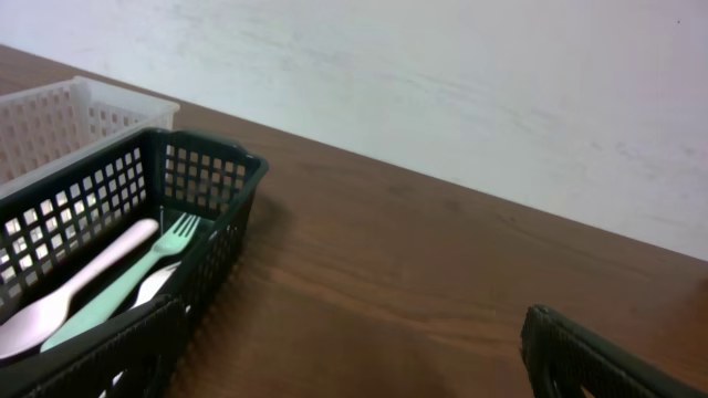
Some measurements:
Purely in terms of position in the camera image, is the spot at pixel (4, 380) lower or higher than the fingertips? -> lower
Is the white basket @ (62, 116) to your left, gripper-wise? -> yes
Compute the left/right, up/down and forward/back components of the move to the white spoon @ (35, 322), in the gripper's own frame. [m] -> left: 0.205 meters, down: 0.099 meters and forward: 0.103 meters
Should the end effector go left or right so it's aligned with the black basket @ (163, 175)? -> left
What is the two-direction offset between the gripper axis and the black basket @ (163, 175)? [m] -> left: 0.189 meters and down: 0.056 meters
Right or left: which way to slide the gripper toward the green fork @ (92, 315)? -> left
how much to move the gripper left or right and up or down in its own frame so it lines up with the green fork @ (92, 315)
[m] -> left: 0.178 meters and down: 0.104 meters
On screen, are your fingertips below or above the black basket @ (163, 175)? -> below
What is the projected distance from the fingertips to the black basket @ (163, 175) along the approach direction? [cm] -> roughly 26.0 centimeters
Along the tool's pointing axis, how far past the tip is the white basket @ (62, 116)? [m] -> roughly 0.295 meters
